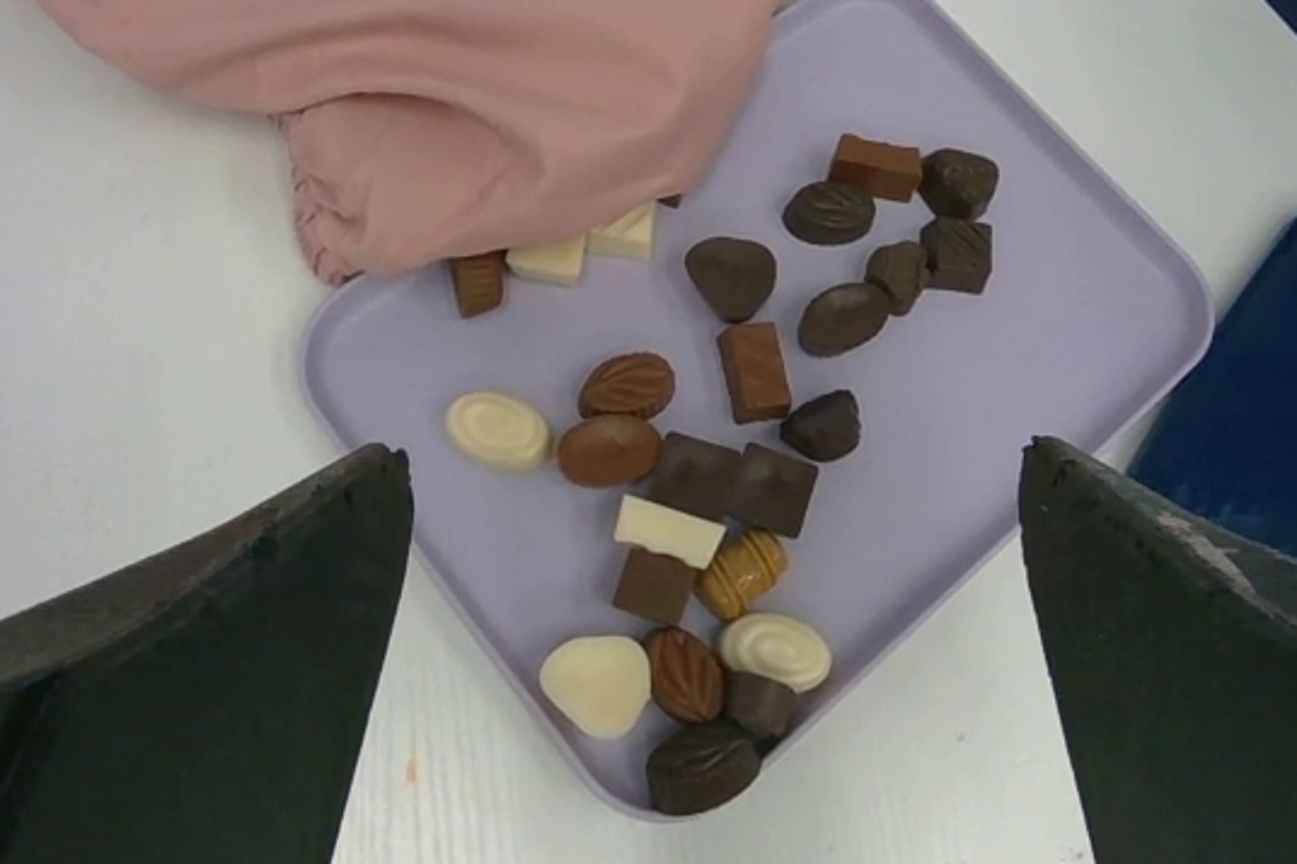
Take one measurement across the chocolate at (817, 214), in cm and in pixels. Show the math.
True span ≈ 3.6 cm
Endpoints: (782, 214), (874, 214)
Apparent span = 874 − 782 = 92 px
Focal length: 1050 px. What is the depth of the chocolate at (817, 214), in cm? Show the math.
Distance = focal length × true span / apparent span = 1050 × 3.6 / 92 = 41.1 cm
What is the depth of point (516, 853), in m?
0.327
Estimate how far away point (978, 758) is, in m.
0.355
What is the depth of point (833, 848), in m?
0.339
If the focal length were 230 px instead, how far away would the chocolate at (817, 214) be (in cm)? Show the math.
Distance = focal length × true span / apparent span = 230 × 3.6 / 92 = 9.0 cm
